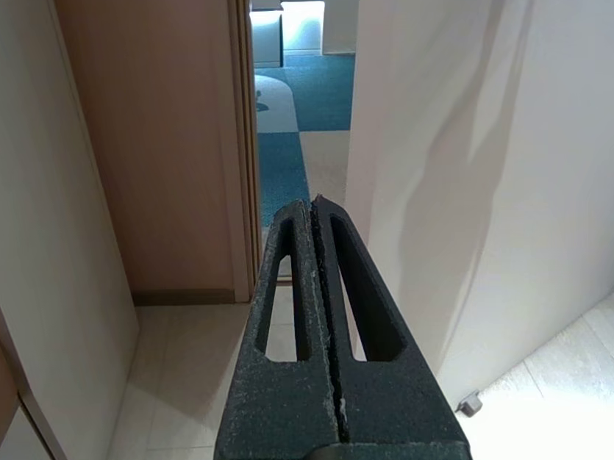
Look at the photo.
So which is further, the pale floor seen at <588, 377> or point <212, 84>?
Answer: pale floor seen at <588, 377>
So which is further, point <175, 397> or point <543, 167>?
Answer: point <175, 397>
So which is further, point <590, 219> or point <571, 151>?
Answer: point <590, 219>
Estimate the camera's range to point <468, 147>. I need it in m.
Answer: 0.563
Please report the distance between the lens and point <3, 9>. I need it in m.
Answer: 0.613
What's the length of the vector from point <571, 151> to the pale floor seen at <588, 377>? I need it in m.
Answer: 0.576
